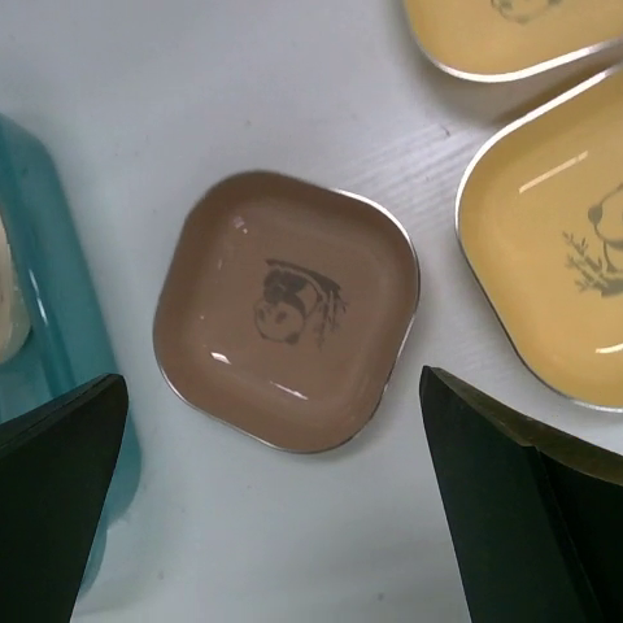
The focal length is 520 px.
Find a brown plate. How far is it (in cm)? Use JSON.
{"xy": [290, 299], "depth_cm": 31.3}
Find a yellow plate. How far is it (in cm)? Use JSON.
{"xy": [580, 207], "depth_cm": 26.0}
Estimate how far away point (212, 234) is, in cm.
31.3
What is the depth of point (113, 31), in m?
0.36
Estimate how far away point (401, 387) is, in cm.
29.2
